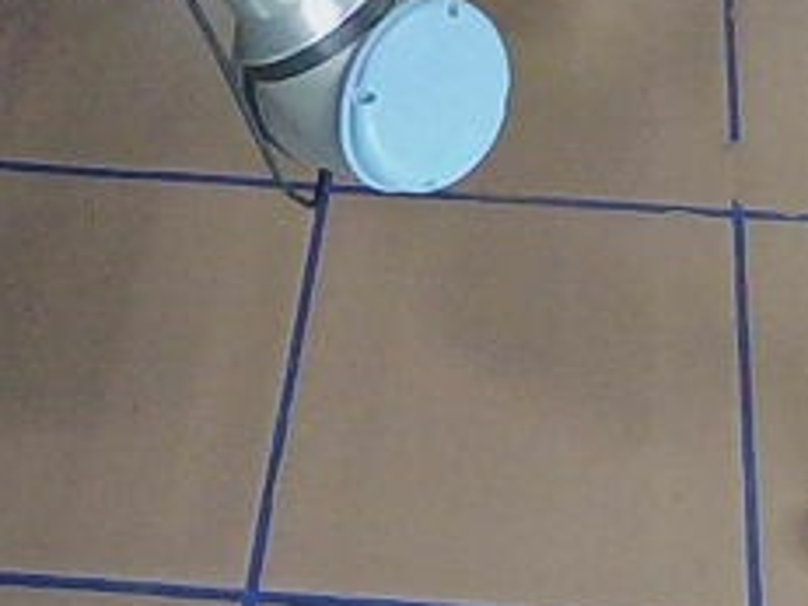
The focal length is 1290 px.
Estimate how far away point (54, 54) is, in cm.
135.2
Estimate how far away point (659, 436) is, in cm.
110.4
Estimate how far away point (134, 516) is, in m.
1.06
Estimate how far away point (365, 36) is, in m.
0.71
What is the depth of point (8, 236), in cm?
122.2
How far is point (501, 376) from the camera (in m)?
1.14
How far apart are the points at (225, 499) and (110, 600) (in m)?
0.12
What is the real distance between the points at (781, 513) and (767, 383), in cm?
12.2
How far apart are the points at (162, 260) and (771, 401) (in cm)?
57.0
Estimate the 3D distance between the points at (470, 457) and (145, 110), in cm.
51.0
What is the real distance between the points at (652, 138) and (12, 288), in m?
0.63
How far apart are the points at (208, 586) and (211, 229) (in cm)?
34.9
